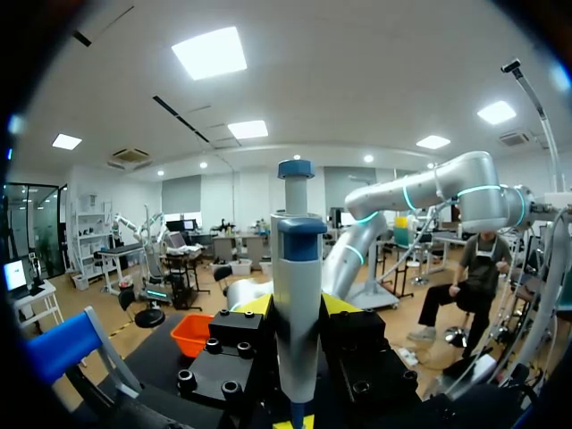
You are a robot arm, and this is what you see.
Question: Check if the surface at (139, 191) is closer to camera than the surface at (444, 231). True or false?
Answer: False.

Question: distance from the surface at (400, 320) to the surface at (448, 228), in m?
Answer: 3.93 metres.

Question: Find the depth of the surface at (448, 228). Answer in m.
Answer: 3.96 metres.

